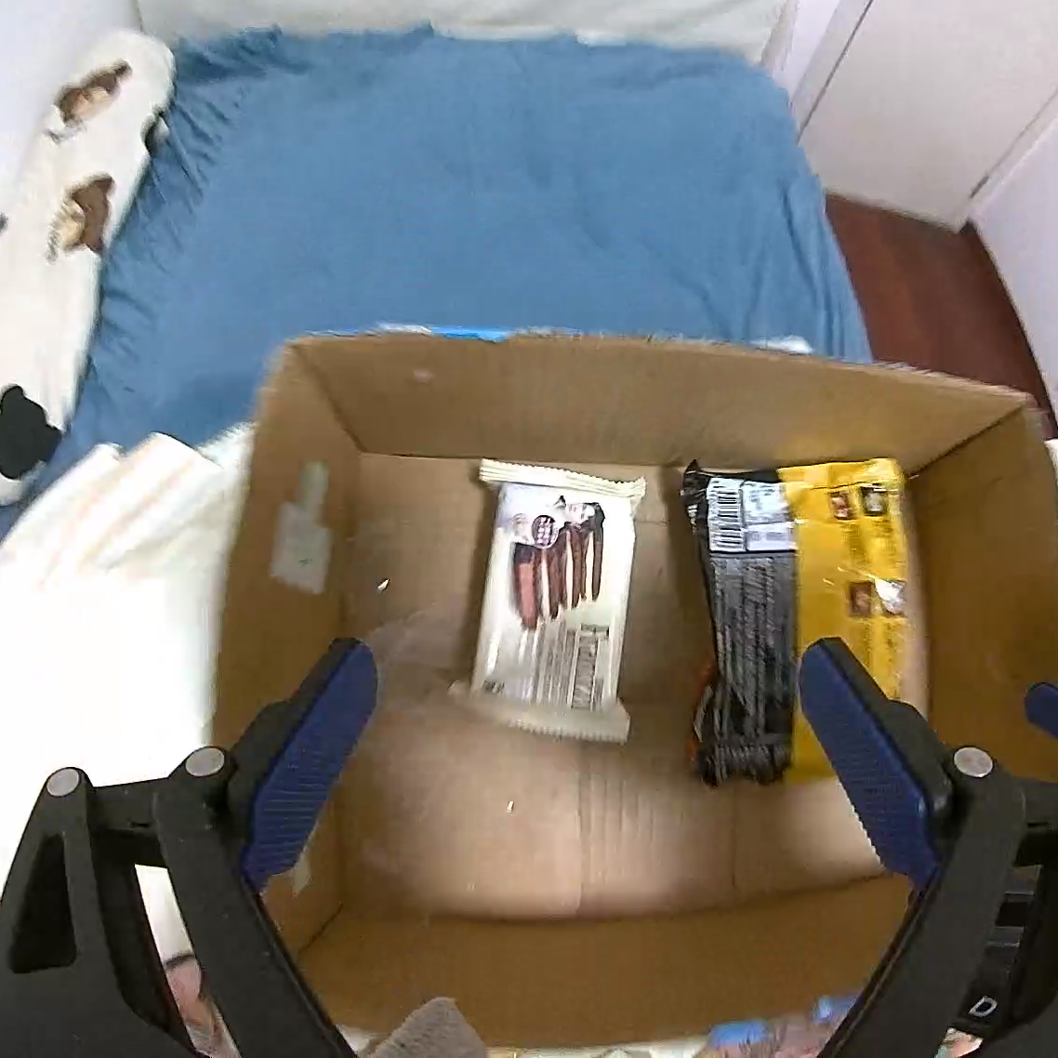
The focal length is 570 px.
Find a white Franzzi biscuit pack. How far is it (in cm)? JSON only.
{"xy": [547, 665], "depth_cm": 22.8}
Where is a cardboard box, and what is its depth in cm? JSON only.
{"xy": [588, 896], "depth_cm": 22.1}
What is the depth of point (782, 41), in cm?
105.3
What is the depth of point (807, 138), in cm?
141.7
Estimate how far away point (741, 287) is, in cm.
75.6
